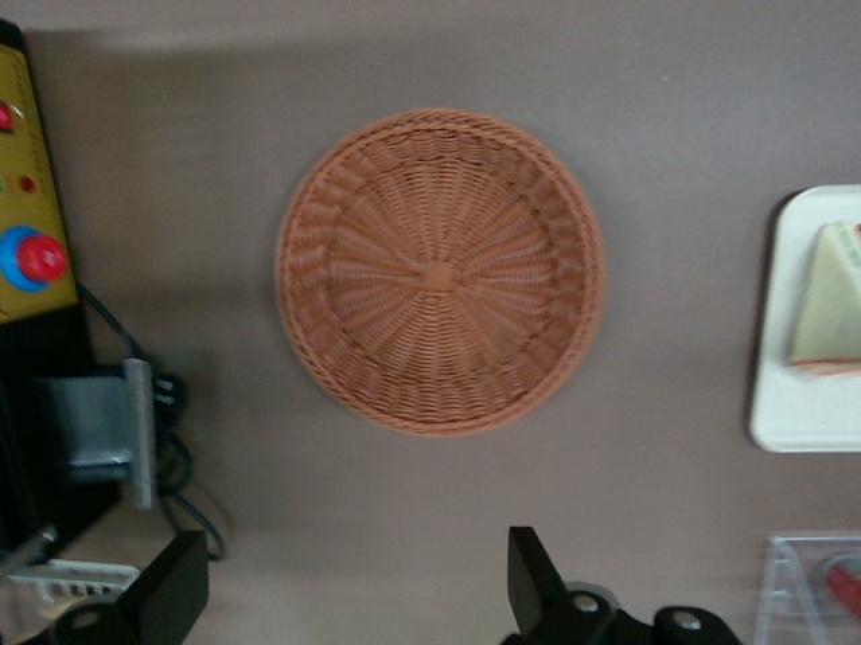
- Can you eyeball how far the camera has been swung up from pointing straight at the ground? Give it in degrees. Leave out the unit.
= 13
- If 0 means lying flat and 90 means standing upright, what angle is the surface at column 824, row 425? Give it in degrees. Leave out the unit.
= 1
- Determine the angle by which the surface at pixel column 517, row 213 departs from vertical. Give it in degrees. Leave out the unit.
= 86
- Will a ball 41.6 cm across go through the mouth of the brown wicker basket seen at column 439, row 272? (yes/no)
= No
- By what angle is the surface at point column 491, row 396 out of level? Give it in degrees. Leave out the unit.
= 50
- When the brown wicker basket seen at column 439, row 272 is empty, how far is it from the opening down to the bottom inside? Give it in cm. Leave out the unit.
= 4.4
